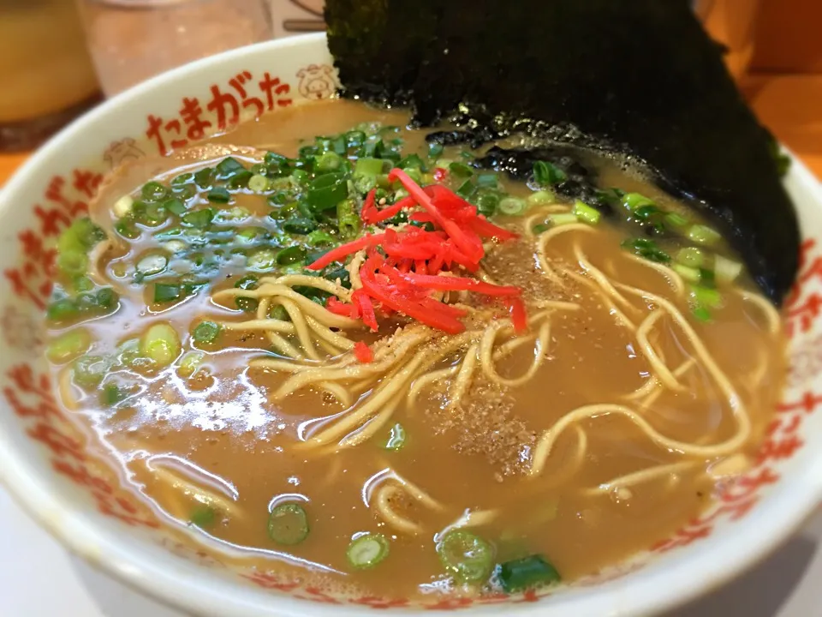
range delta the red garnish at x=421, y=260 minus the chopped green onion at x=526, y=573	47 mm
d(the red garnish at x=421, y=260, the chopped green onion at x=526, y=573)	81 mm
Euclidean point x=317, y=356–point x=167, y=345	36 mm
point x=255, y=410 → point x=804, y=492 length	116 mm
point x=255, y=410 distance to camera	228 mm
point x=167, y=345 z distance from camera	239 mm
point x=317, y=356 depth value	240 mm
